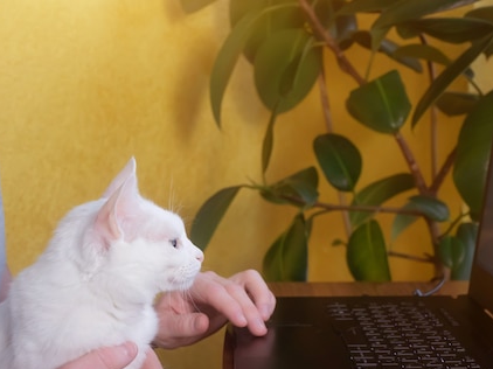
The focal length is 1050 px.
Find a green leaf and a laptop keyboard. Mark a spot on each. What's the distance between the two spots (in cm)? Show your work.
Green leaf: at (476, 152), depth ~ 123.4 cm
Laptop keyboard: at (405, 349), depth ~ 92.0 cm
Difference in the image plane ~ 24.0 cm
Depth difference = 123.4 - 92.0 = 31.4 cm
Straight-line distance = sqrt(difference in the image plane**2 + depth difference**2) = sqrt(24.0**2 + 31.4**2) = 39.5 cm
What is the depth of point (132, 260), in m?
0.907
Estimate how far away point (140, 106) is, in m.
1.546
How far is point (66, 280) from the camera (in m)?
0.892
